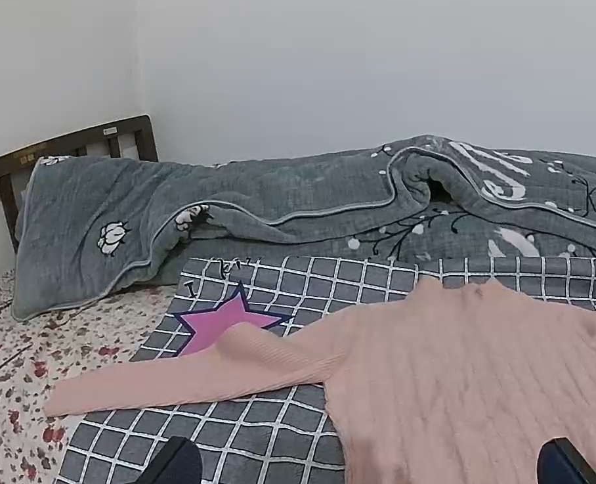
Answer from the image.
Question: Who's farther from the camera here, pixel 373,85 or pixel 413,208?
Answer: pixel 373,85

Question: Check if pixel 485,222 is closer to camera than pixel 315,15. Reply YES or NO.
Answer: YES

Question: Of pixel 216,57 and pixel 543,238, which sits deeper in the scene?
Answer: pixel 216,57

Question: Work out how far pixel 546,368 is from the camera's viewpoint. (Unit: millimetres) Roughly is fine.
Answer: roughly 388 mm

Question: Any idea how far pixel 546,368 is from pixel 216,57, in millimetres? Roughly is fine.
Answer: roughly 1128 mm

